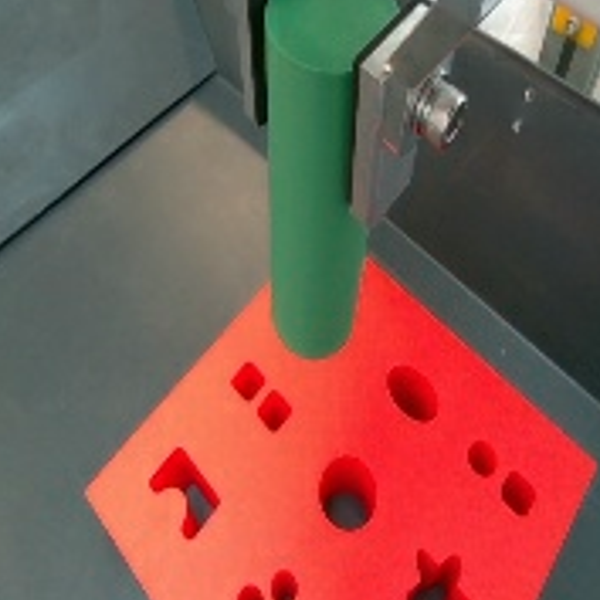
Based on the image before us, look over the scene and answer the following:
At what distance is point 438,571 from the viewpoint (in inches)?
12.84

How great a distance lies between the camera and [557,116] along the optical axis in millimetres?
325

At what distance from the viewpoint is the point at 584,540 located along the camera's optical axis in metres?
0.368

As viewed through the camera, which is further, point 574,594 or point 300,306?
point 574,594

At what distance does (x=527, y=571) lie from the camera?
31.2 cm

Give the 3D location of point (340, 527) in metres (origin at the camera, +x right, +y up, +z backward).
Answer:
(0.028, -0.115, -0.367)

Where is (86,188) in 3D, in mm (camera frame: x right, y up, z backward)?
(-212, 84, -518)

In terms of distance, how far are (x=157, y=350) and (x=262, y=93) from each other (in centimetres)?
32.4

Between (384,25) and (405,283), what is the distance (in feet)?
1.156

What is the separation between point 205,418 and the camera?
1.165 feet

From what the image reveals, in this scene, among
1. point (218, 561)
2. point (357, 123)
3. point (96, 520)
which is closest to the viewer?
point (357, 123)

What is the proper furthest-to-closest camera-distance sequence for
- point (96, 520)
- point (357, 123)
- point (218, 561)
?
point (96, 520), point (218, 561), point (357, 123)

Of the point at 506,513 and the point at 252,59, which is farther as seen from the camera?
the point at 506,513

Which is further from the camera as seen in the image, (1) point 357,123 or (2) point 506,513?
(2) point 506,513

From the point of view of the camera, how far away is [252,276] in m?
0.469

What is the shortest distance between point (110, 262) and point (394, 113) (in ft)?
1.369

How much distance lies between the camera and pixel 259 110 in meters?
0.144

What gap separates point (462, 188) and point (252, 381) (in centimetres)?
19.6

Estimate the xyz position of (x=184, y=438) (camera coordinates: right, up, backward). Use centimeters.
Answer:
(-7.5, -6.8, -35.0)

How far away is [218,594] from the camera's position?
309mm

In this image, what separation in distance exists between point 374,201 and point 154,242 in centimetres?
39.2

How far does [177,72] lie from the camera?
0.564 metres

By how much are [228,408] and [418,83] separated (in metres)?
0.278
